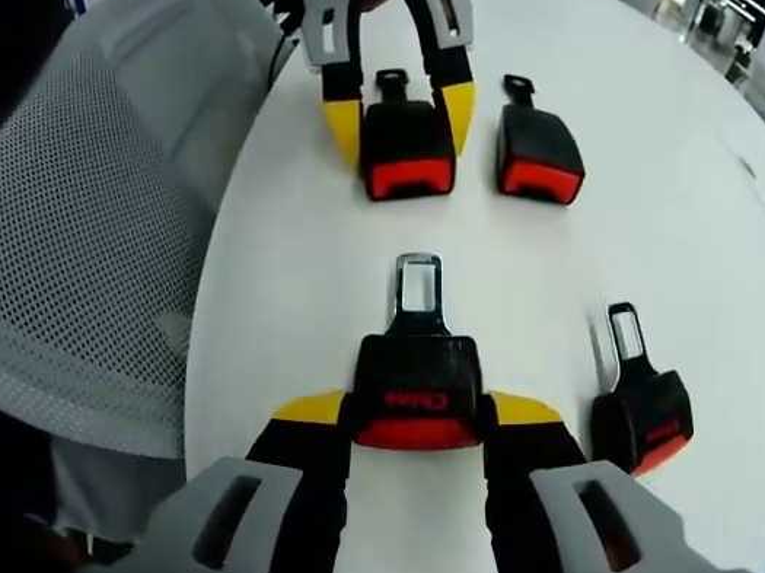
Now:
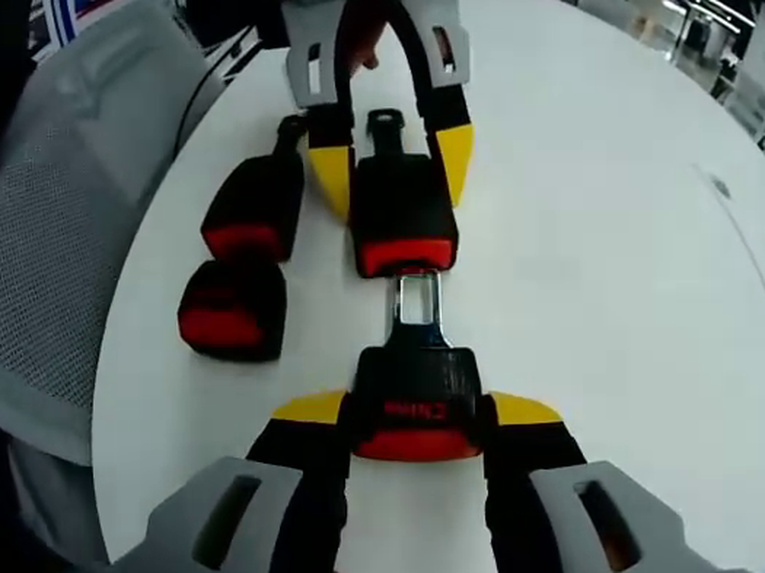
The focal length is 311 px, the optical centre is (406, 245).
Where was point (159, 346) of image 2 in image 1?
[293, 290]
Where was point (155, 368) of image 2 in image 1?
[289, 315]
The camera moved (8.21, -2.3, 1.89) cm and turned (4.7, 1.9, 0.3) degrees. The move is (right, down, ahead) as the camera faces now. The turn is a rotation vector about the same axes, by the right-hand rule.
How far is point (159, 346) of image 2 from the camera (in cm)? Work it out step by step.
In image 1: (293, 290)
Lens distortion: too large to triangulate
Estimated depth ≈ 13.5 cm
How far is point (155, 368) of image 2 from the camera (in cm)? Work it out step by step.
In image 1: (289, 315)
Lens distortion: too large to triangulate
Estimated depth ≈ 12.7 cm
